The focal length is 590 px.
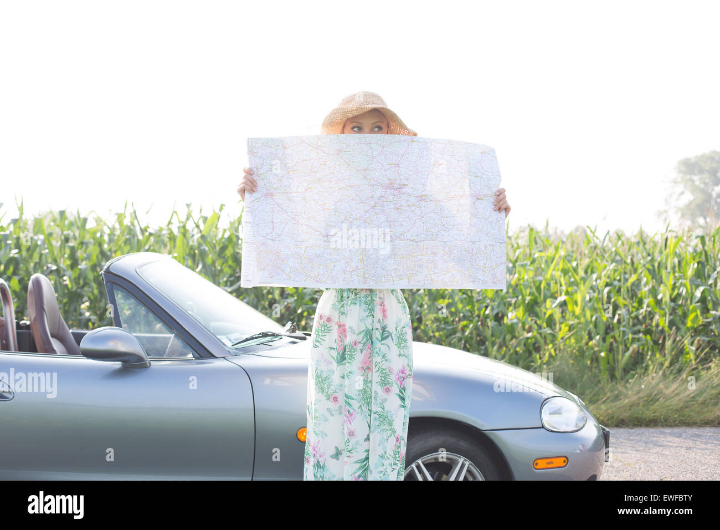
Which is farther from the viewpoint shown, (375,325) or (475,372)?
(475,372)

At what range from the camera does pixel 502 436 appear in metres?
2.55

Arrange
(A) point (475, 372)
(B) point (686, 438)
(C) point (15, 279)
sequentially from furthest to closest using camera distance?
(C) point (15, 279)
(B) point (686, 438)
(A) point (475, 372)

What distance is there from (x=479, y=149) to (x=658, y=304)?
4514 millimetres

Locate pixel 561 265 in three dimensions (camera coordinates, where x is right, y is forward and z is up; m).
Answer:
(2.15, 6.31, 0.00)

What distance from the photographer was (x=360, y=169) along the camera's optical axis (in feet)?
7.79

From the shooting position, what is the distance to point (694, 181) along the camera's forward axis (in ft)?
203

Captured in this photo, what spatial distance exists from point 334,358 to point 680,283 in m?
5.09

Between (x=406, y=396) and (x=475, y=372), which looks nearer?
(x=406, y=396)

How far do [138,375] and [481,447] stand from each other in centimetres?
151

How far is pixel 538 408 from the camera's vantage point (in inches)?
104

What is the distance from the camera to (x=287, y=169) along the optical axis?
238 centimetres

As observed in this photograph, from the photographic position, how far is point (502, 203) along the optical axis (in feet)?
7.95

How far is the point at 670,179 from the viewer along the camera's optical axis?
2539 inches

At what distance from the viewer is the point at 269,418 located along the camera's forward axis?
2.50 meters

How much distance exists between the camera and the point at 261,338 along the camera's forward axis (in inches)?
117

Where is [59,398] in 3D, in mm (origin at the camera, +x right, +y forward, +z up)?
(-1251, 2455, -554)

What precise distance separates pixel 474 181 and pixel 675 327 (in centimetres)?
448

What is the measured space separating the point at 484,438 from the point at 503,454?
0.35 feet

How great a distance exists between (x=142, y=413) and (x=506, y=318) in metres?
4.28

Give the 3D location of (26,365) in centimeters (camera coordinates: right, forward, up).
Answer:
(-143, 252, -43)

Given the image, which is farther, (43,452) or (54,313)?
(54,313)

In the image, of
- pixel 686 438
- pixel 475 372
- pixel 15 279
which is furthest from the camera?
pixel 15 279
